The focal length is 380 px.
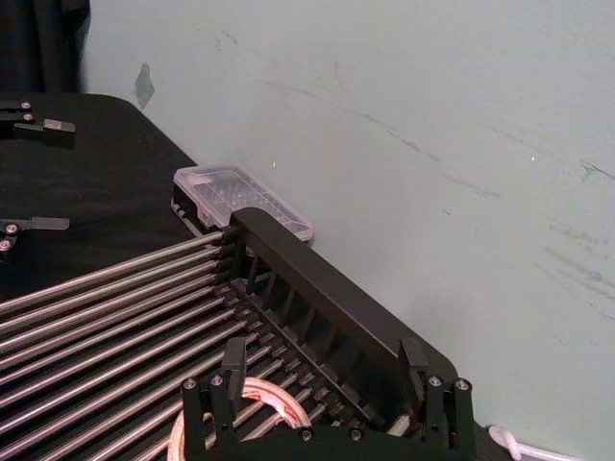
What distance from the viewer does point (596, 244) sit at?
24.3 centimetres

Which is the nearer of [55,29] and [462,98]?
[462,98]

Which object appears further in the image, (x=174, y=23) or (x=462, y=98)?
(x=174, y=23)

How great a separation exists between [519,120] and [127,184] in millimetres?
434

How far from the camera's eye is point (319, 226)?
422 mm

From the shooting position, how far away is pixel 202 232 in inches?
16.32

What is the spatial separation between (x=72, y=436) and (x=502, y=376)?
31.4 centimetres

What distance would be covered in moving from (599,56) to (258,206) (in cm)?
30.7

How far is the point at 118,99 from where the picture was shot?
69.4cm

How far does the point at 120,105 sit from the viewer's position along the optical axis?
0.68m

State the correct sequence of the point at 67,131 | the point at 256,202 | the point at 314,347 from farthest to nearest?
1. the point at 256,202
2. the point at 314,347
3. the point at 67,131

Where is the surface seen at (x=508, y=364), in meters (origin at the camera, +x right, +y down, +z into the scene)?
(0.161, 0.104, 0.303)

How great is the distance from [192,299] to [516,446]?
0.30 meters

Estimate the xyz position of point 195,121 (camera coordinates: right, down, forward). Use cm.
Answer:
(-16.8, -16.8, 55.3)

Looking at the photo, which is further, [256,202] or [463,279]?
[256,202]

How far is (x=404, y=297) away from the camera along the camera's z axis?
1.187 ft

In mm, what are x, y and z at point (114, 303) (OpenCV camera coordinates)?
(-141, 48, 272)

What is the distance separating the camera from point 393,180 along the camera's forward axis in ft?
1.12

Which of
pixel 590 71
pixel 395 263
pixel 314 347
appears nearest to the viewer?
pixel 590 71

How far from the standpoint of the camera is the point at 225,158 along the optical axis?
0.52 m

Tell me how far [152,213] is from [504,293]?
0.37 metres

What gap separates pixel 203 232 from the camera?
1.355ft

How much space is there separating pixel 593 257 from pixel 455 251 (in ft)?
0.31
